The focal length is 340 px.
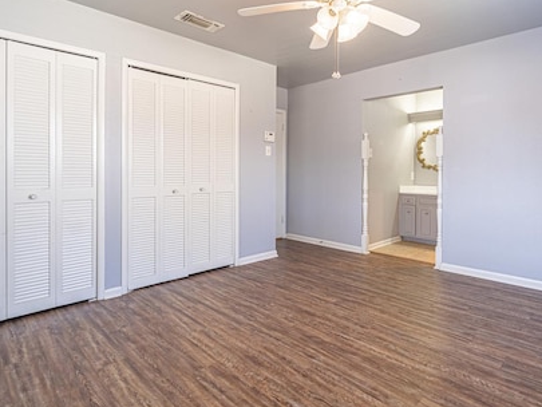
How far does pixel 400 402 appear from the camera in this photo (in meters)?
1.71

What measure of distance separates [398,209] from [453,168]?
1.79 metres

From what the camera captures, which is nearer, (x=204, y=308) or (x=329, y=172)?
(x=204, y=308)

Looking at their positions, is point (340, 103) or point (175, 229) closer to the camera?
point (175, 229)

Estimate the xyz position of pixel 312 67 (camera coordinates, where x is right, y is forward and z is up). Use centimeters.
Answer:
(57, 443, 183)

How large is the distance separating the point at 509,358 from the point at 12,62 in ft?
13.0

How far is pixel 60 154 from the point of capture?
112 inches

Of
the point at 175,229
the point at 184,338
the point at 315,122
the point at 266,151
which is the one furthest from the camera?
the point at 315,122

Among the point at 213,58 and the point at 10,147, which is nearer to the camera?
the point at 10,147

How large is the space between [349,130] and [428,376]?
3.54 m

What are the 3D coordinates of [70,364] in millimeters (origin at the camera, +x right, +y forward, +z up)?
(-1165, 2131, -935)

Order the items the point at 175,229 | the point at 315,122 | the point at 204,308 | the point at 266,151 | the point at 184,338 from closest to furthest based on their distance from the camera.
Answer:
the point at 184,338 < the point at 204,308 < the point at 175,229 < the point at 266,151 < the point at 315,122

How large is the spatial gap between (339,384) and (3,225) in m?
2.60

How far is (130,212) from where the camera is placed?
10.7ft

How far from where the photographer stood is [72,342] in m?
2.40

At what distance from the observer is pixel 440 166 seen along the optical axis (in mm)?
3837

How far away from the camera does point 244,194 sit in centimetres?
420

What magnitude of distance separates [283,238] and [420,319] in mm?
3278

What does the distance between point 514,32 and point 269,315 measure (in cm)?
357

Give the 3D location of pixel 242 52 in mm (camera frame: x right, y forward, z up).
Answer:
(-312, 3901, 1769)

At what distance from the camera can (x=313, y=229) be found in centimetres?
541

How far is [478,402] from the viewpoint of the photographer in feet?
5.54

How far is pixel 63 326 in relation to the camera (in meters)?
2.64
